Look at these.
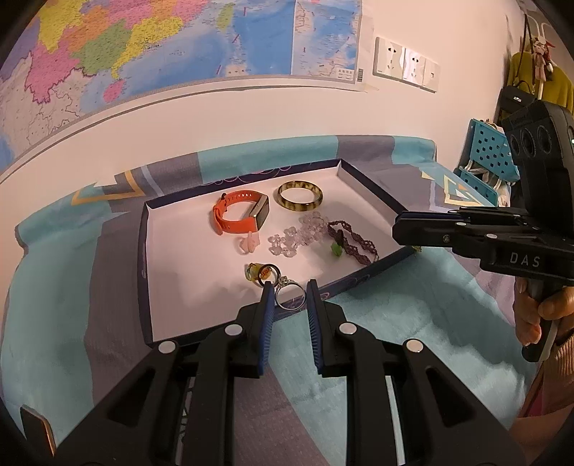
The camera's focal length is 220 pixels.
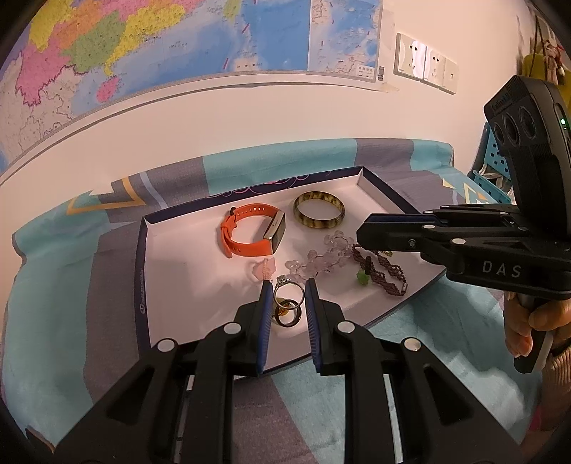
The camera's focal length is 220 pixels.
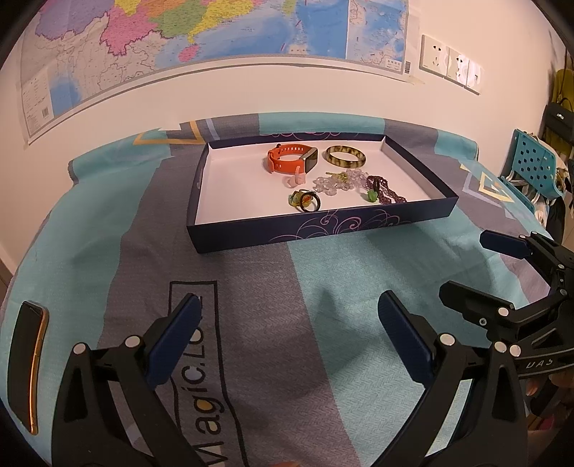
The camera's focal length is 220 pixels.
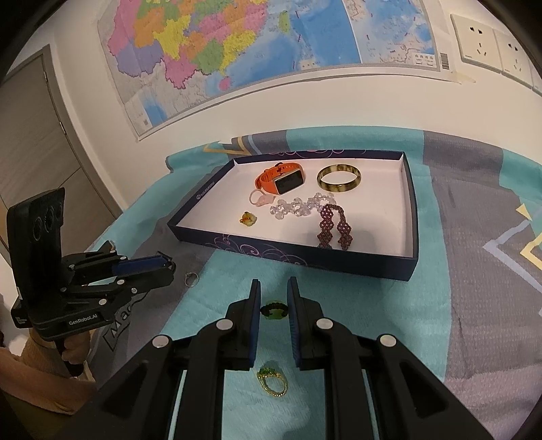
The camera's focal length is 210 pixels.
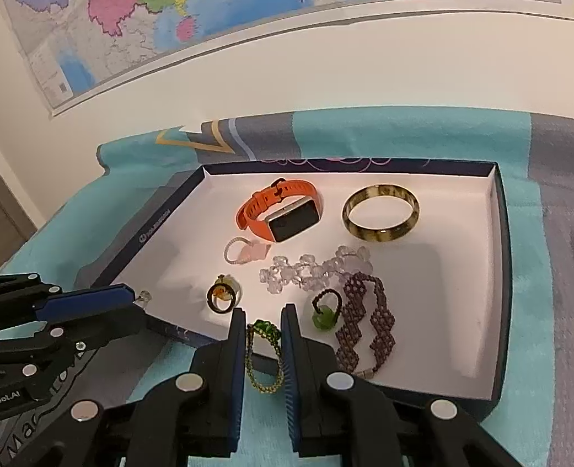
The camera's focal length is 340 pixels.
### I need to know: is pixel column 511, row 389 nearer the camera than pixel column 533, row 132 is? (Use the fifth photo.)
Yes.

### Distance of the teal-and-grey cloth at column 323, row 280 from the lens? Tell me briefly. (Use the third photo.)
0.168 m, roughly.

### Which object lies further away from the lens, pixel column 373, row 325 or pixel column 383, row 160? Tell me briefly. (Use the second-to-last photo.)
Pixel column 383, row 160, I'd say.

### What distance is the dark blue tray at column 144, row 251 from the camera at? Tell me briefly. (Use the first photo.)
Approximately 0.188 m.

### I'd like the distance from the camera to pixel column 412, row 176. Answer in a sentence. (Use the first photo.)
The depth is 0.381 m.

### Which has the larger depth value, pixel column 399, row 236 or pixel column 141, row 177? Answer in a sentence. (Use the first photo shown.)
The farther one is pixel column 141, row 177.

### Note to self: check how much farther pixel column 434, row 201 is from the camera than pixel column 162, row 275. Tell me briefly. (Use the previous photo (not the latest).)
Something like 0.028 m.

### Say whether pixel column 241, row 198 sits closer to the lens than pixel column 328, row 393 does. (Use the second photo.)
No.

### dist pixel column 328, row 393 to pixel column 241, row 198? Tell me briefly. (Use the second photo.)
About 0.215 m apart.

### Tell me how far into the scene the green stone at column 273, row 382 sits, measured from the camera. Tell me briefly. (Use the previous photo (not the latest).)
Roughly 0.123 m.

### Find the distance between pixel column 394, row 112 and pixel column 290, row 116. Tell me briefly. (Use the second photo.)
About 0.224 m apart.

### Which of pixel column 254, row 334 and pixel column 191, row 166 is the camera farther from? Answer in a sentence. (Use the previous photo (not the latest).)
Pixel column 191, row 166 sits farther back.

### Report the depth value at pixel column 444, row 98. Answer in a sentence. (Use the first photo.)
Its depth is about 0.441 m.

